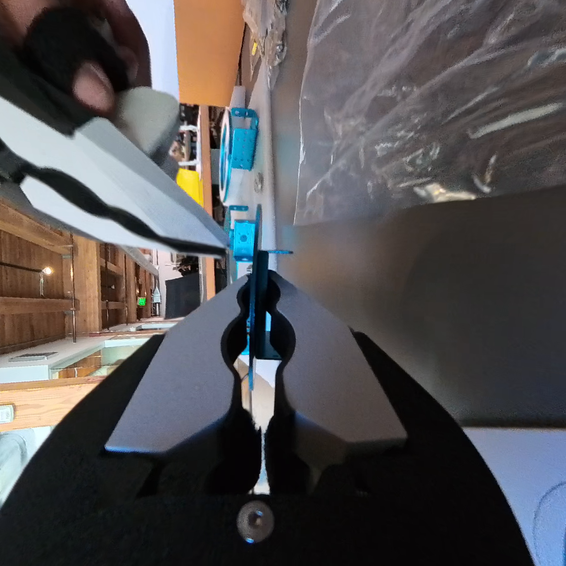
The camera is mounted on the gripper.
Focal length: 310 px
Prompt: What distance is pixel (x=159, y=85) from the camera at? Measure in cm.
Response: It's about 77.6 cm away.

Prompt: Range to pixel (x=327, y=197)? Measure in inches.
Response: Estimated at 7.4 in.

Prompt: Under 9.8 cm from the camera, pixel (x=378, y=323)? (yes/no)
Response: No

